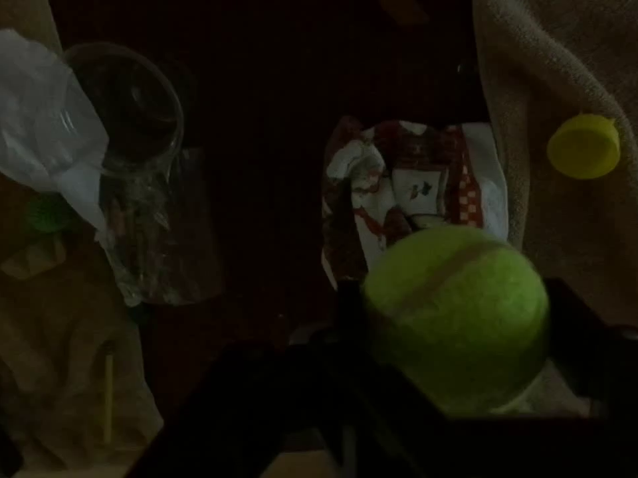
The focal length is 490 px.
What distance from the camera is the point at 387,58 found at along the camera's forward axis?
42.9 centimetres

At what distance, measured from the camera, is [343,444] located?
0.106m

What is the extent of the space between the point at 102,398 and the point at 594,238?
0.605 metres

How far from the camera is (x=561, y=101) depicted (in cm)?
41.6

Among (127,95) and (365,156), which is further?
(127,95)

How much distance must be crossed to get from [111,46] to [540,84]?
377 millimetres

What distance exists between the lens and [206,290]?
1.768ft

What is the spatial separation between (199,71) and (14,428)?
1.684 feet

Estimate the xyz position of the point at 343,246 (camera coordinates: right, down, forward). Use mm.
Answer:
(23, 7, 438)

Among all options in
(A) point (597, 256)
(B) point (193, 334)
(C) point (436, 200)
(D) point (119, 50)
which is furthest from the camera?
(B) point (193, 334)

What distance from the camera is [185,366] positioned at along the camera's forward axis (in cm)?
61.3

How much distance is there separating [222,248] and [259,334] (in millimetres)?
118

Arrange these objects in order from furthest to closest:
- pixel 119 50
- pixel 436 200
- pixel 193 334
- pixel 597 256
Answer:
pixel 193 334, pixel 597 256, pixel 119 50, pixel 436 200

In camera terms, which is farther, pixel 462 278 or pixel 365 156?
pixel 365 156

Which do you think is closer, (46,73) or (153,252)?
(46,73)

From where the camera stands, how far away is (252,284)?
0.549 metres

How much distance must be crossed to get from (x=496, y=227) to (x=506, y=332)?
29.9cm

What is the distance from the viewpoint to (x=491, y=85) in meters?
0.421

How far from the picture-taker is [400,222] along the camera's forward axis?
401 mm

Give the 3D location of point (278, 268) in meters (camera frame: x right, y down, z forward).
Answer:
(-0.044, 0.032, 0.536)

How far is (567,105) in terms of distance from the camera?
41.7cm

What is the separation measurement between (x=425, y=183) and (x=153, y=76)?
10.26 inches

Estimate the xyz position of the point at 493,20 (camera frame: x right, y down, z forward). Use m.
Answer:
(0.144, -0.180, 0.392)
